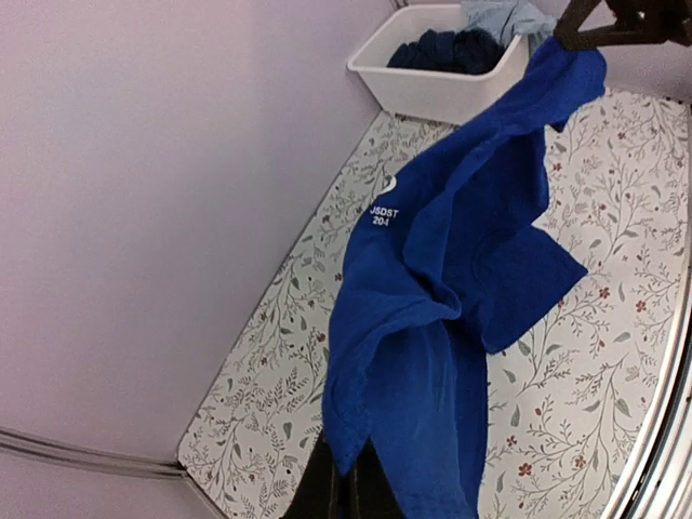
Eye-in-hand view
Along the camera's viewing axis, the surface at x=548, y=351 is 0.457 m out.
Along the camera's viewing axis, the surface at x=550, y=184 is 0.576 m out.
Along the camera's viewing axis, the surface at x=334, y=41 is 0.685 m out.
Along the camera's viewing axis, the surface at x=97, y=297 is 0.473 m out.
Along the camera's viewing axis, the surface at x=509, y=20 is 0.595 m out.
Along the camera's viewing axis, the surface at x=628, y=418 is 0.358 m out.
